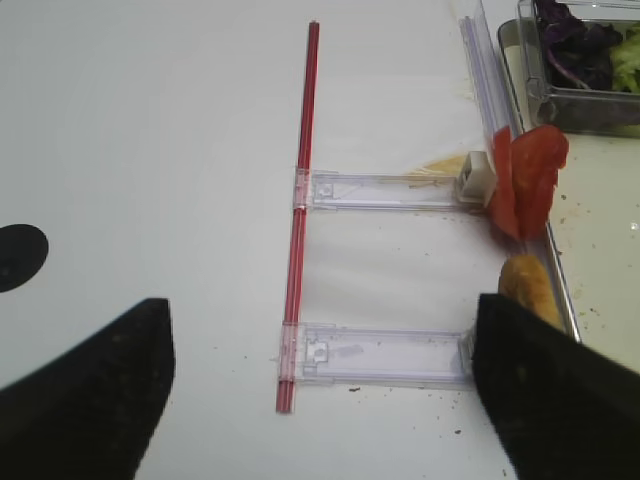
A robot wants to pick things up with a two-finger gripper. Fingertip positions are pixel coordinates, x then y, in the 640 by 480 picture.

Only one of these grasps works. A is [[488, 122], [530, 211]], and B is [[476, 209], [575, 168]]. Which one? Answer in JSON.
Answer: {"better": "B", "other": "finger_hits_object"}

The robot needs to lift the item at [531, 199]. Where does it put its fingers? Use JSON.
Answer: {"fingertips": [[453, 153], [563, 200]]}

